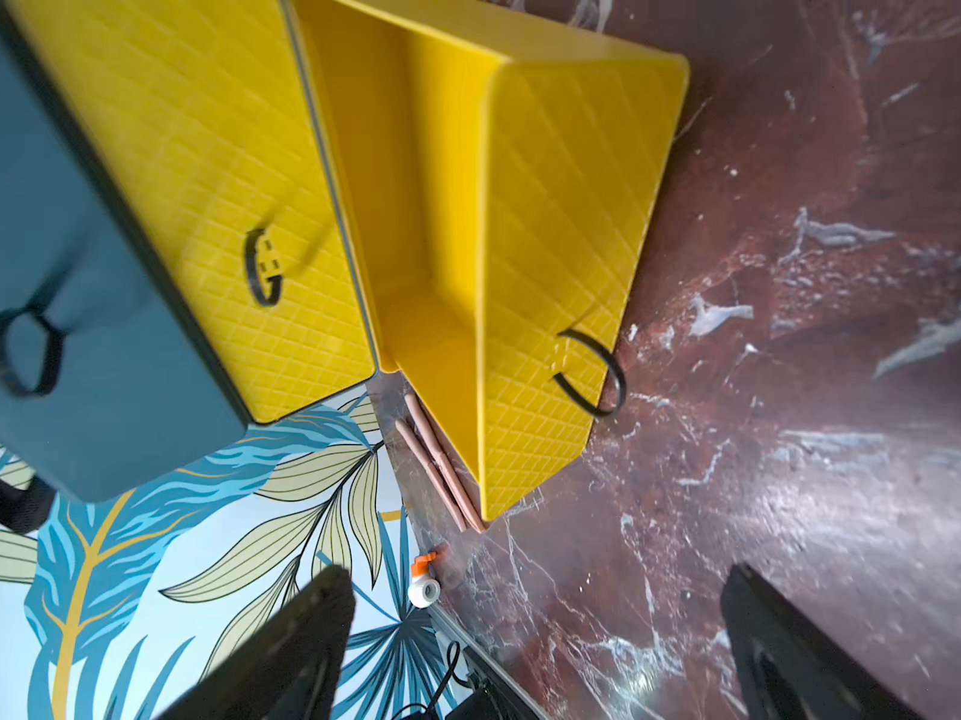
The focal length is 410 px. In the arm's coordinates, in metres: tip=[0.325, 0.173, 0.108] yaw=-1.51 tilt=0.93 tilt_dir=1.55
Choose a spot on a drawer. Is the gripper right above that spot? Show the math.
Drawer: pixel (177, 76)
Where the gripper would land: (751, 434)
Gap right in the image ≈ -0.147 m
Gap up in the image ≈ 0.112 m
Image right, in the arm's axes = (cos(yaw), sin(yaw)) = (cos(-1.51), sin(-1.51)) = (0.061, -0.998)
Image up, in the arm's axes = (-sin(yaw), cos(yaw)) = (0.998, 0.061)
Move = gap right * image right + gap up * image up = -0.147 * (0.061, -0.998) + 0.112 * (0.998, 0.061) = (0.103, 0.154) m
Target = tip + move = (0.325, 0.173) + (0.103, 0.154) = (0.428, 0.327) m
Length of the move = sqrt(0.103^2 + 0.154^2) = 0.185 m
Lined up (within 0.02 m)? 0.185 >= 0.02, so no
